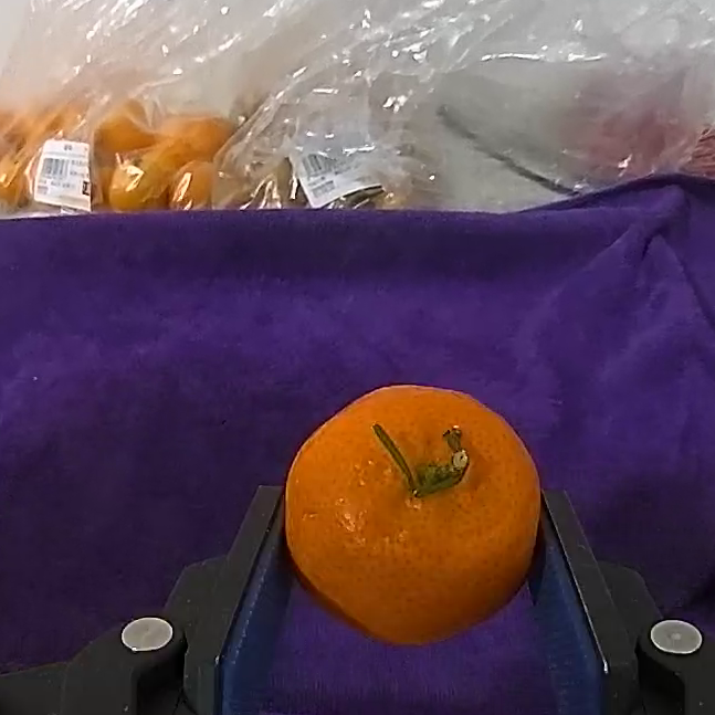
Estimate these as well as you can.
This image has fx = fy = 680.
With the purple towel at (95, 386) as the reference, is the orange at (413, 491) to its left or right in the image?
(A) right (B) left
(A) right

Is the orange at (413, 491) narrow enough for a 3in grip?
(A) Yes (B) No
(A) Yes

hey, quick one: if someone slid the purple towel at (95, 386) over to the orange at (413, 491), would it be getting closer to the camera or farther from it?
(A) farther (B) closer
(B) closer

